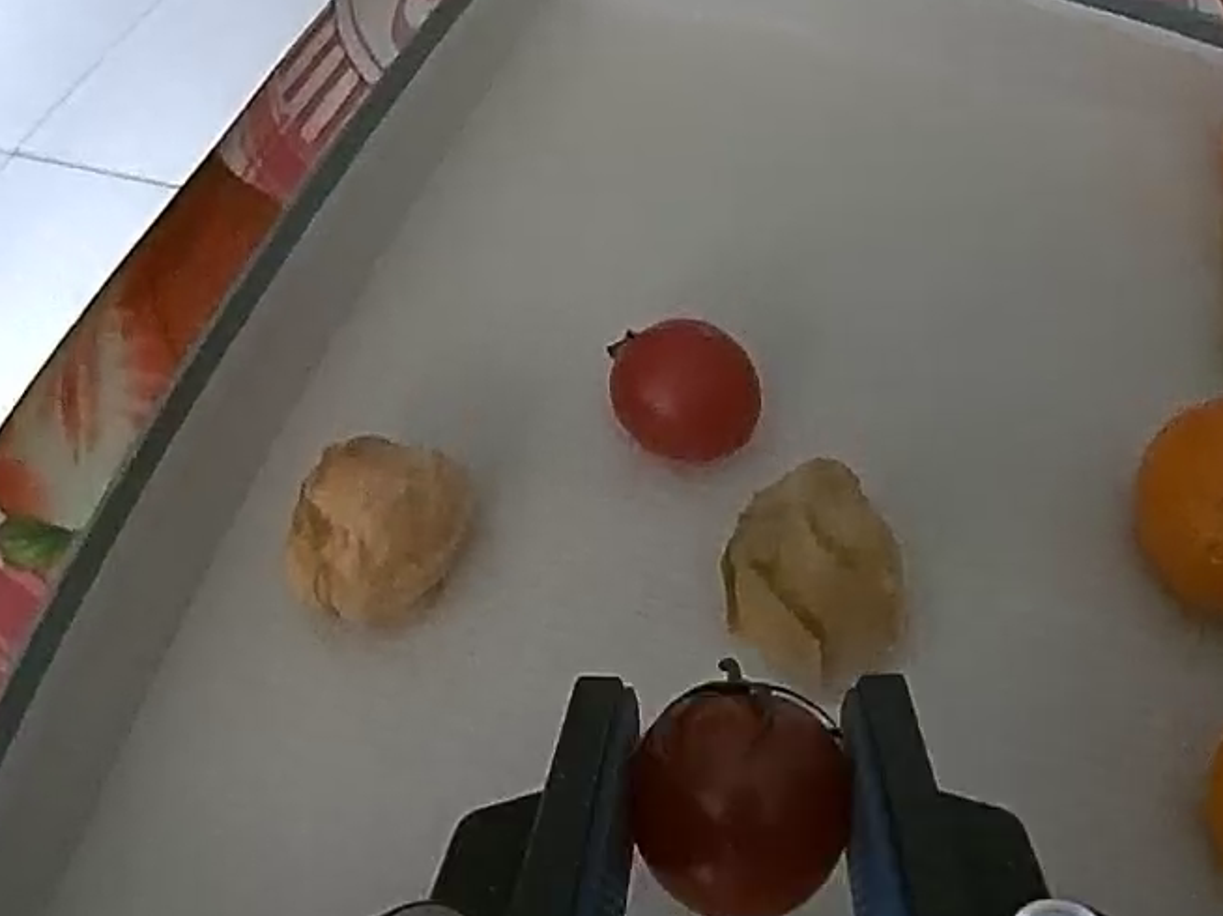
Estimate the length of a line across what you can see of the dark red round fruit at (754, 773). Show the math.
True size ≈ 2.4 cm
Opposite edges: (685, 907), (795, 694)
Size in pixels = √((795 − 685)² + (907 − 694)²) = 240 px
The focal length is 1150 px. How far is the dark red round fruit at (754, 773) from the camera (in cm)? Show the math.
Depth = focal length × true size ÷ size in pixels = 1150 × 2.4 ÷ 240 = 11.5 cm
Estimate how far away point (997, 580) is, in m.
0.186
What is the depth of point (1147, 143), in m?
0.263
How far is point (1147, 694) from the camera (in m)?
0.174
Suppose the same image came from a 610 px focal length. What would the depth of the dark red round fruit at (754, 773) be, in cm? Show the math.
Depth = focal length × true size ÷ size in pixels = 610 × 2.4 ÷ 240 = 6.1 cm
